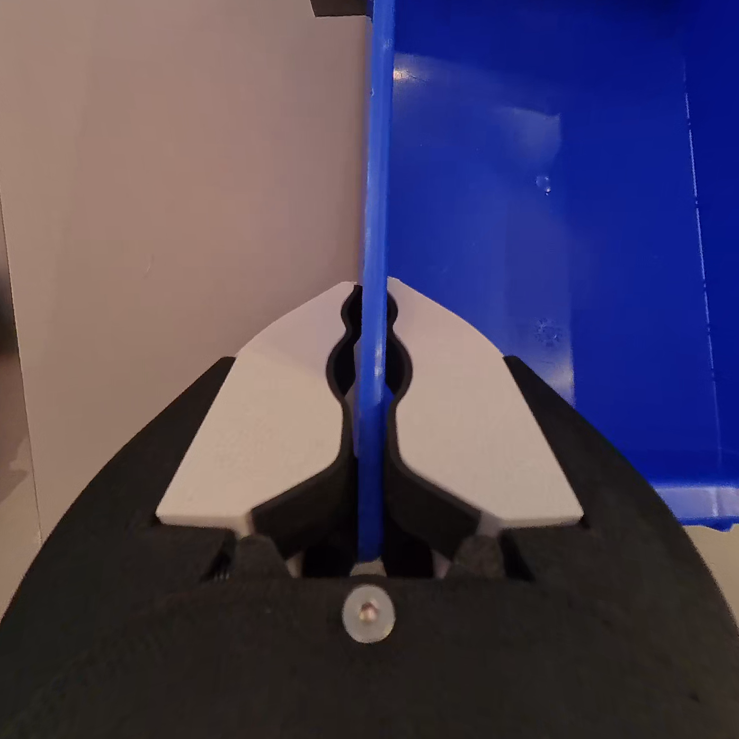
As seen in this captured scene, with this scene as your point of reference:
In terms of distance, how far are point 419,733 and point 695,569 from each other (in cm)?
4.3

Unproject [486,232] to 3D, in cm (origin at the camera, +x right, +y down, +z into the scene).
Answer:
(5.7, -7.0, 20.2)

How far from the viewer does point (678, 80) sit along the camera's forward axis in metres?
0.223

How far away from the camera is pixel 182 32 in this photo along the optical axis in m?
0.177

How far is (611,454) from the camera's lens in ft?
0.245

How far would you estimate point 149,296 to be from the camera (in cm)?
17.3

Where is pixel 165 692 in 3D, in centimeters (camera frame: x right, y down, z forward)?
(-2.1, 3.2, 4.7)

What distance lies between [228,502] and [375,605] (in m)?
0.027

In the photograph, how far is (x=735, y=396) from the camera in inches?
8.25

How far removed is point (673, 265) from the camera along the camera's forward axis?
0.713 ft

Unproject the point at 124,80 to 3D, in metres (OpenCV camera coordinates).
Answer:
(-0.107, -0.129, 0.172)

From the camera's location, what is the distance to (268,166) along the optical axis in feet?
0.601

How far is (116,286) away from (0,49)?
11.3 centimetres

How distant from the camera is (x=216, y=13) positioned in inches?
7.08

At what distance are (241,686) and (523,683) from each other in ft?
0.094

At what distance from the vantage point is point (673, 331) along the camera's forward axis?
0.216 meters

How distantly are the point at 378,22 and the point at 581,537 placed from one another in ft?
0.382
